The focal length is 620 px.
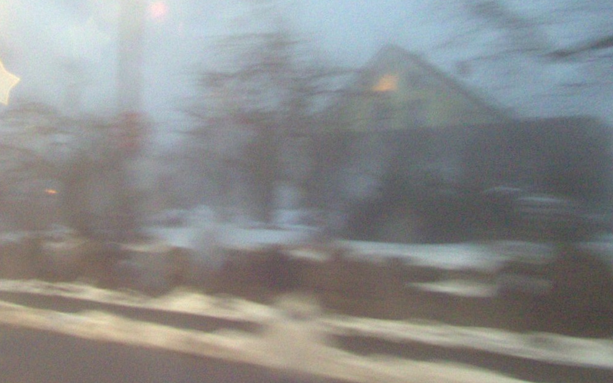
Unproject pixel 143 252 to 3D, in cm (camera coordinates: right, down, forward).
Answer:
(-246, 90, 903)

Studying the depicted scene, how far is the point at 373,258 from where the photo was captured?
24.9ft

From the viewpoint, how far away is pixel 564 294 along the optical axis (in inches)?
255

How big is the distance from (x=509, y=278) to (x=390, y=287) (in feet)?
3.93

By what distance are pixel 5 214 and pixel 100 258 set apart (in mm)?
5222

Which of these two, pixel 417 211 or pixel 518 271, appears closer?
pixel 518 271

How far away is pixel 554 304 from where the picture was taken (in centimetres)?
653

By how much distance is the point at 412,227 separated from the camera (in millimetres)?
13620

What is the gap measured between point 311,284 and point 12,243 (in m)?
6.35

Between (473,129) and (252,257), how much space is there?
36.6 feet

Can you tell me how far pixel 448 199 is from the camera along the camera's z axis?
13.6 metres

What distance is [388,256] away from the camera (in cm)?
729

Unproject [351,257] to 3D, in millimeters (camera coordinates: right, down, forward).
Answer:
(509, 762, 7542)

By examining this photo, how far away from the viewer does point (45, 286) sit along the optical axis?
9864mm

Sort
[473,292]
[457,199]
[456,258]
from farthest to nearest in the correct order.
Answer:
[457,199], [456,258], [473,292]

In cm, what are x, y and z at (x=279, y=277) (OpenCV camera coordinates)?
(-37, 109, 811)

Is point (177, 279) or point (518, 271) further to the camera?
point (177, 279)

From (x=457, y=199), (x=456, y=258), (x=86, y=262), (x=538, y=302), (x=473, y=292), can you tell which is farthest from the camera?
(x=457, y=199)

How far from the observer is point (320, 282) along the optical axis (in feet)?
25.7

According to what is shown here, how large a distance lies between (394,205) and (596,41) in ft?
17.1

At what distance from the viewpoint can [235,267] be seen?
27.3 feet

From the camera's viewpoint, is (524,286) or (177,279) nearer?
(524,286)

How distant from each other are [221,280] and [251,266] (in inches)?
19.2
